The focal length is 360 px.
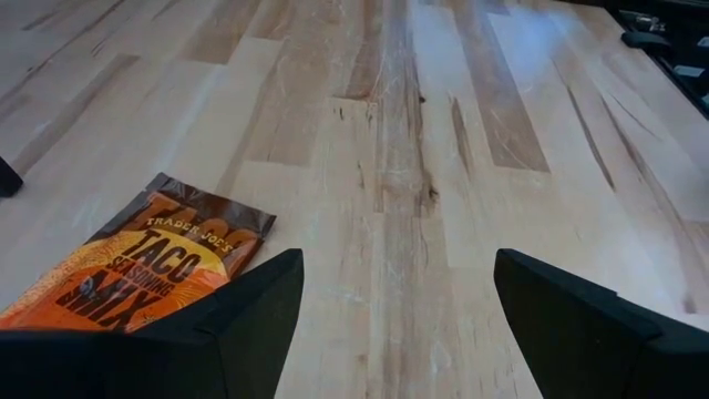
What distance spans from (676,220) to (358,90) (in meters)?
0.254

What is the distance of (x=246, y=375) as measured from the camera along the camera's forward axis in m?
0.069

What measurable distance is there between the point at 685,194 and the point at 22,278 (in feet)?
1.382

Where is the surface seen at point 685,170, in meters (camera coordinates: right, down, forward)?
(0.265, -0.027, 0.287)

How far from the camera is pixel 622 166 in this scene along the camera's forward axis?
28.0 centimetres

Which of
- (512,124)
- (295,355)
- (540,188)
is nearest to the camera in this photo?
(295,355)

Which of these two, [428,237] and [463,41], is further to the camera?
[463,41]

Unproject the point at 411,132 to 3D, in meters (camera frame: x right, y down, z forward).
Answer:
(0.041, -0.054, 0.276)

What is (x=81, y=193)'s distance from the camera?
0.205 m

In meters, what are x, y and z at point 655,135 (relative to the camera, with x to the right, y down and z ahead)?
(0.264, -0.060, 0.314)

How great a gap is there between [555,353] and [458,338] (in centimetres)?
10.9

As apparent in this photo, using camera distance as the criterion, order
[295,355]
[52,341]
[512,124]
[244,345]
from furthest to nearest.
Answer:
[512,124], [295,355], [244,345], [52,341]

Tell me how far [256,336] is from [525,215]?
21.0 cm

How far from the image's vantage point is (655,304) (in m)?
0.203

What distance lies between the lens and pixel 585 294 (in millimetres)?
71

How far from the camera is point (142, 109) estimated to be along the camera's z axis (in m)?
0.257

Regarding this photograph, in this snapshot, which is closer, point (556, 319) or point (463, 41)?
point (556, 319)

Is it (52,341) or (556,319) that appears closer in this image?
(52,341)

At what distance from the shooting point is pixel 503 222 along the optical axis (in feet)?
0.754

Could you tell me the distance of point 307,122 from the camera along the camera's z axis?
26.9cm

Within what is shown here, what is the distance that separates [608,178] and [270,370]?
0.287 metres

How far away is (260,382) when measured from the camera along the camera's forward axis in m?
0.076

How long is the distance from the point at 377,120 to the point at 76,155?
0.203 meters
